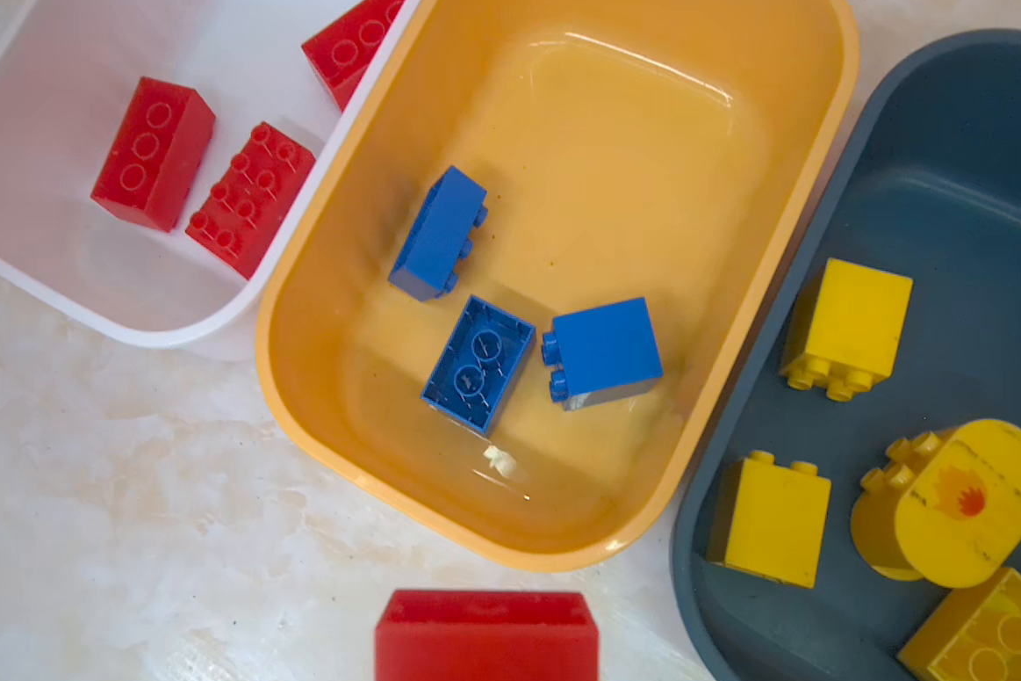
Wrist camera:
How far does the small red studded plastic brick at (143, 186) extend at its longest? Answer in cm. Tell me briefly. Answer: Around 7 cm, longest side.
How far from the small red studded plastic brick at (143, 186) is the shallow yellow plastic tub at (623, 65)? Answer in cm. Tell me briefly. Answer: Around 24 cm.
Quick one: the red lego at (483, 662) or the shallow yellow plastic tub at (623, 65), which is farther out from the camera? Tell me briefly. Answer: That's the shallow yellow plastic tub.
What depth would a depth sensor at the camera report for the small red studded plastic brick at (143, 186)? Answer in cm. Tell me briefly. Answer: Close to 28 cm.
